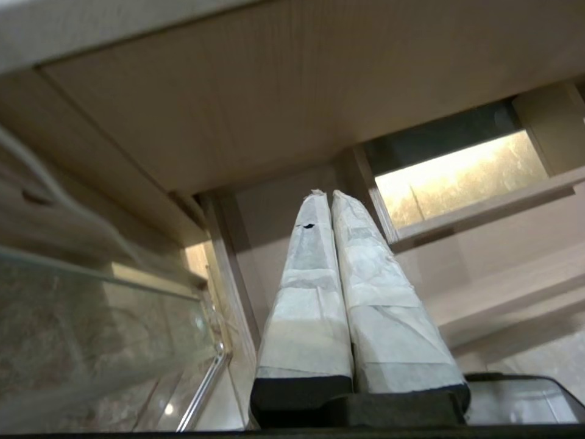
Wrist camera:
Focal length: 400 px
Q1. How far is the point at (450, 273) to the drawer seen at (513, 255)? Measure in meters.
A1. Straight line: 0.124 m.

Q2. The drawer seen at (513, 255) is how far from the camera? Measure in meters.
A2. Roughly 0.713 m from the viewpoint.

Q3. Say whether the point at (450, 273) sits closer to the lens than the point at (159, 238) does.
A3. no

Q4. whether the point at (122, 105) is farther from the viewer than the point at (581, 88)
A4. no

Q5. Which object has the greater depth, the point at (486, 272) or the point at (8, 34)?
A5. That's the point at (486, 272).

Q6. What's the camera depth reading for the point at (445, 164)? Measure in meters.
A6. Depth: 0.793 m.

